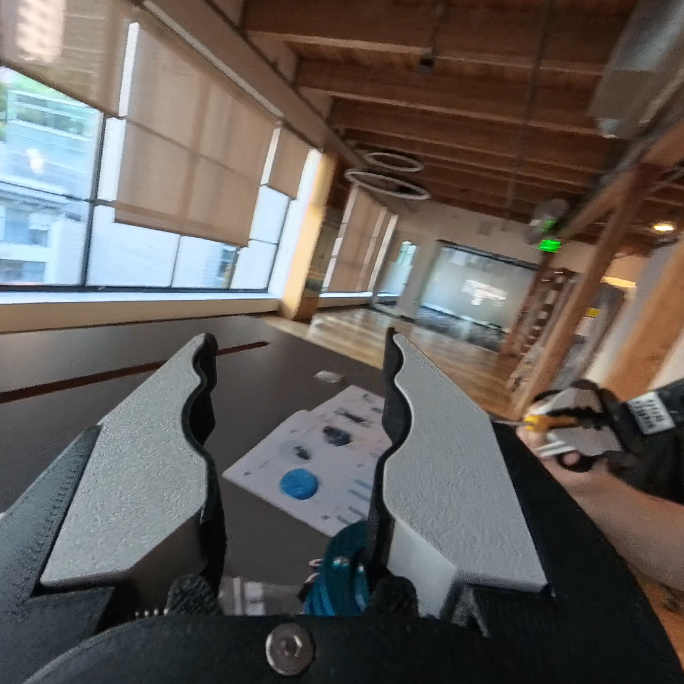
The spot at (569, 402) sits 15.6 in from the camera.
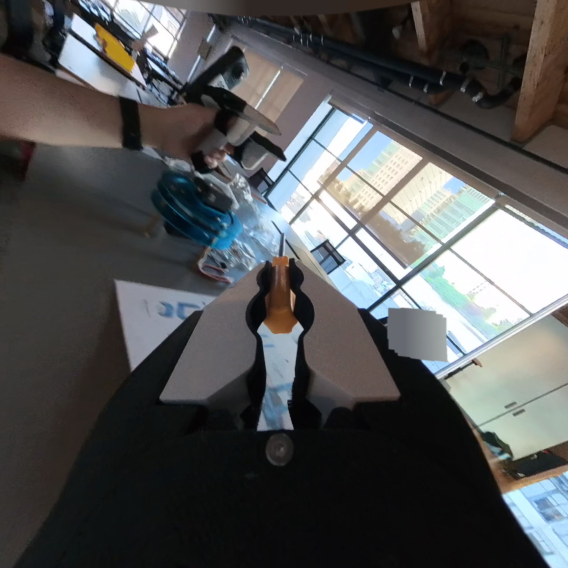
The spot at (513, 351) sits 106.6 in from the camera.
